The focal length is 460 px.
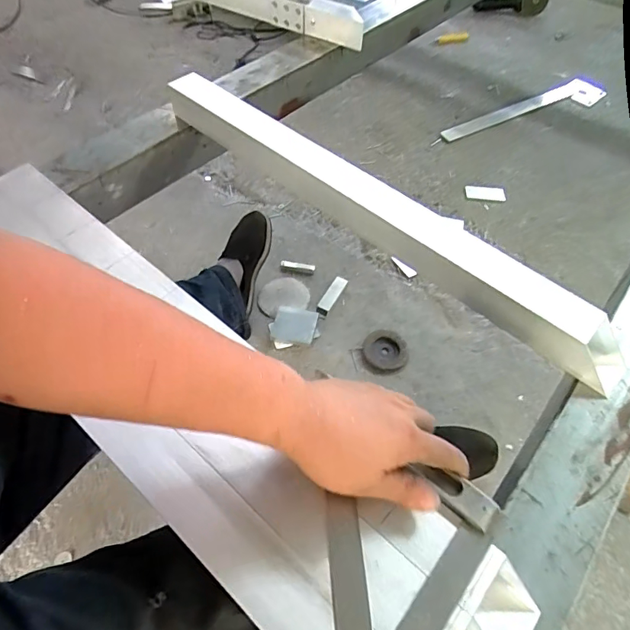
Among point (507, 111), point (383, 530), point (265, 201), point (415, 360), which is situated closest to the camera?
point (383, 530)

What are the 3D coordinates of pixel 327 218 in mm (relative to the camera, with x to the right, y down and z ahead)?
(33, -263, 1242)

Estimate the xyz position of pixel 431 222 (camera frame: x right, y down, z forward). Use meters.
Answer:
(0.140, -0.110, 0.545)

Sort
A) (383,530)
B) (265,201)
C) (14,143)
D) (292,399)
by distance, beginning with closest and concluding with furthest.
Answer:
(292,399) → (383,530) → (265,201) → (14,143)

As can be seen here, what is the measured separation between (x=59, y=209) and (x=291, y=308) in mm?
564

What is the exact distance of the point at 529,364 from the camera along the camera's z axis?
3.200 feet

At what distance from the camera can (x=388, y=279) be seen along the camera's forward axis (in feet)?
3.66

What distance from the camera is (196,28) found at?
1687 millimetres

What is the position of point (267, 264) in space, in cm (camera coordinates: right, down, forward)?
(-11.4, -12.2, 110.2)

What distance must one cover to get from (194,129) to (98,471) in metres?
0.61

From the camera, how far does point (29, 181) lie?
542 mm

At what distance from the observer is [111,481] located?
31.87 inches

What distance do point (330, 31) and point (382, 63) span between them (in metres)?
0.92

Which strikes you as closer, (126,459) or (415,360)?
(126,459)

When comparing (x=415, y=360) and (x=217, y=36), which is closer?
(x=415, y=360)

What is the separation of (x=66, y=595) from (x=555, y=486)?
417mm

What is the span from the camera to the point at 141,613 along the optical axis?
339 mm

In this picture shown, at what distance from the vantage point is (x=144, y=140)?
70.6 cm

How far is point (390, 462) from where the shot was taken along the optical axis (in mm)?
322

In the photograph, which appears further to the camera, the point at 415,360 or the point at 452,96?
the point at 452,96

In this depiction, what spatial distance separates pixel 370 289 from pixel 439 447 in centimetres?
76.9

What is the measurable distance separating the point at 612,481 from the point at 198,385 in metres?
0.38

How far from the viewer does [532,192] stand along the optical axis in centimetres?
134.5
